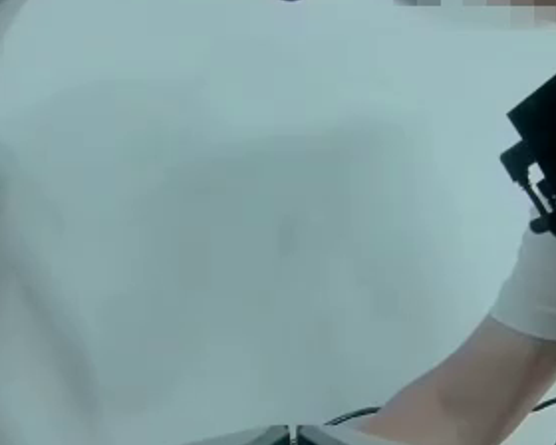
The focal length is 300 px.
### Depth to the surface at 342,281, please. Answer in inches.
The depth is 15.5 in.

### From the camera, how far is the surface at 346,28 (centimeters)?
That's 44.5 cm.

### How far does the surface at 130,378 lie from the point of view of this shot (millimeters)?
Around 356 mm.

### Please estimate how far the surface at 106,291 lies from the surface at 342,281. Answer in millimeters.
Straight line: 318 mm.

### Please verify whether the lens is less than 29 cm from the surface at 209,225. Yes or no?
no

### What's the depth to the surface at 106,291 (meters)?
It's about 0.367 m away.

